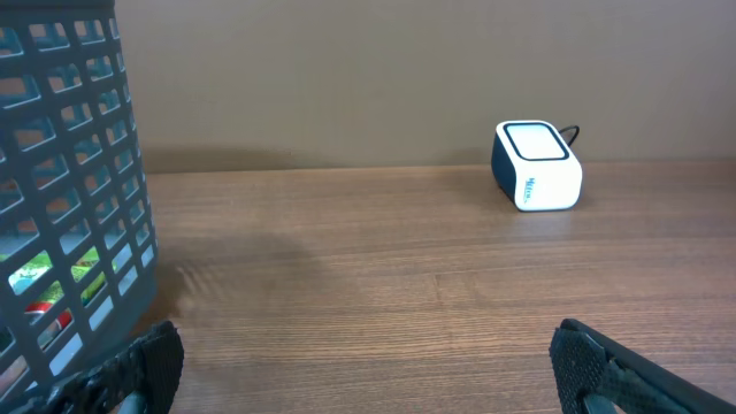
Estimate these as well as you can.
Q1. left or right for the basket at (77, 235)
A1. left

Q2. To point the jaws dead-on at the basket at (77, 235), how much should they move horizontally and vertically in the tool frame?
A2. left 194 mm / down 52 mm

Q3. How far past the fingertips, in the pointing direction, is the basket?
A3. 142 mm

